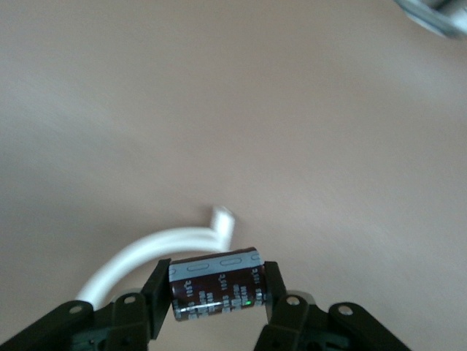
[request] quick one: x, y, z of the capacitor from the camera in m? axes x right, y up, z backward.
[reply] [-0.010, -0.052, -0.139]
[request] where is the white curved strip relative to the camera? answer as x, y, z in m, using x right, y up, z backward.
[reply] [-0.058, -0.049, -0.184]
